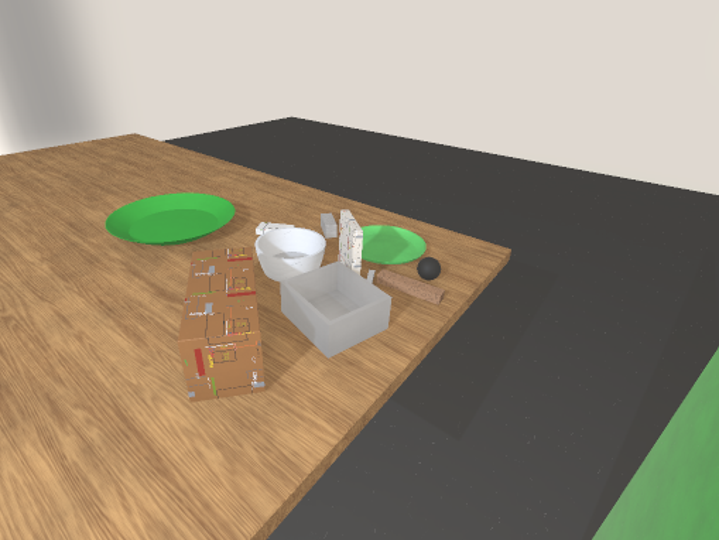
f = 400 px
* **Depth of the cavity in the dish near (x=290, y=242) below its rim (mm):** 44
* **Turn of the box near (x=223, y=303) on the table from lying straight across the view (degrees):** 74
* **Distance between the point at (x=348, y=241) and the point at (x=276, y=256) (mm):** 167
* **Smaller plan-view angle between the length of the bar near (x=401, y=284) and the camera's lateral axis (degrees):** 30
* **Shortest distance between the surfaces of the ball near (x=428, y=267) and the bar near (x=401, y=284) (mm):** 22
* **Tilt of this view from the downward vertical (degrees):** 59
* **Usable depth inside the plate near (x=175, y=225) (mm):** 25
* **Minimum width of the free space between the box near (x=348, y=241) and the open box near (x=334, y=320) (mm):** 8
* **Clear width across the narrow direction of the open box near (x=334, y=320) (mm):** 93
